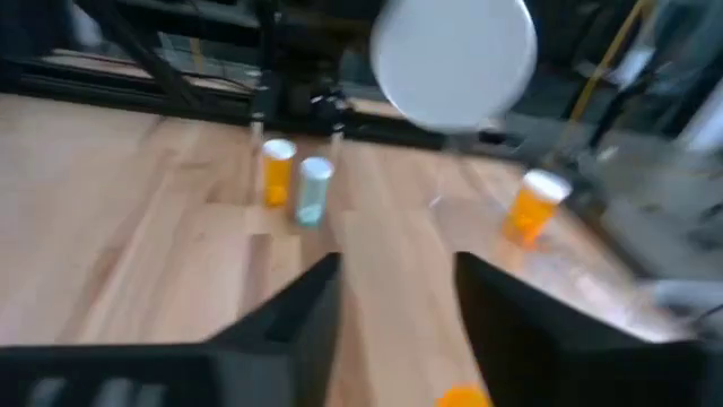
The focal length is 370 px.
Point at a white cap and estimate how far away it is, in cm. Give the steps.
Pixel: (546, 184)
Edge pixels: (526, 175), (567, 196)
Span in pixels = sqrt((567 - 526)**2 + (196 - 175)**2) = 46 px
Actual span ~ 4.5 cm
Depth = focal length * actual span / span in pixels = 370 * 4.5 / 46 = 36.2 cm
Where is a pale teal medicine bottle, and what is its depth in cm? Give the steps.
Pixel: (318, 167)
Edge pixels: (311, 225), (317, 157)
Span in pixels = sqrt((317 - 311)**2 + (225 - 157)**2) = 68 px
Actual span ~ 6.4 cm
Depth = focal length * actual span / span in pixels = 370 * 6.4 / 68 = 34.8 cm
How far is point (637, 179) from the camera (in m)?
3.08
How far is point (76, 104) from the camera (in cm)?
42.5
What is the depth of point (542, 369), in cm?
6.2
